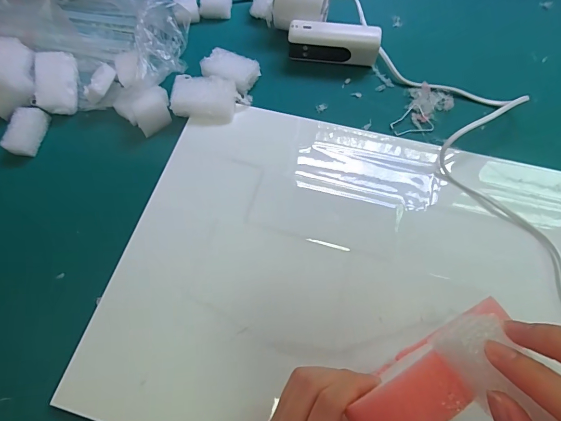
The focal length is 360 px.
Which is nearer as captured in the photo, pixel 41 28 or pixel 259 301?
pixel 259 301

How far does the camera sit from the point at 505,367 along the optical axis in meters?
0.137

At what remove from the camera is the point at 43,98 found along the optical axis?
0.365 m

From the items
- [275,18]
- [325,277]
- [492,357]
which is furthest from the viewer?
[275,18]

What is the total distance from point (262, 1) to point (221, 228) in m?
0.287

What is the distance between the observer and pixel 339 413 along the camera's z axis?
0.189 metres

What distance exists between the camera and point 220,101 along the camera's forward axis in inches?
14.19

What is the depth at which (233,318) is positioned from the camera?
279 mm

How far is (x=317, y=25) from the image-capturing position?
0.374 metres

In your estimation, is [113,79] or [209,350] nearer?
[209,350]

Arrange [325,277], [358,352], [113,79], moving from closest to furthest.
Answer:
1. [358,352]
2. [325,277]
3. [113,79]

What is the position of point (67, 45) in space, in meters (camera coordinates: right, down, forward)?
(-0.232, -0.179, 0.388)

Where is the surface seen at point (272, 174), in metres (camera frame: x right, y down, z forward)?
(-0.007, -0.034, 0.337)

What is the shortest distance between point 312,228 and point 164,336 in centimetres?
14.8

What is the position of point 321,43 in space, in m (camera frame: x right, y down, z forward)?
(0.043, -0.176, 0.378)

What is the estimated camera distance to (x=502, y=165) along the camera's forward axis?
1.085ft

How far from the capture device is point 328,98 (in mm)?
384

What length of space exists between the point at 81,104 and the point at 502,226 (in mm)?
428

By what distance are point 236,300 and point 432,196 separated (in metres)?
0.193

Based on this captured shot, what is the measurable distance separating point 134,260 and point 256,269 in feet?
0.336

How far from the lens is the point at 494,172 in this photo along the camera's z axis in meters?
0.326

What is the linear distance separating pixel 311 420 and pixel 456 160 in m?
0.259

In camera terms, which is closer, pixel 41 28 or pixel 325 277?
pixel 325 277
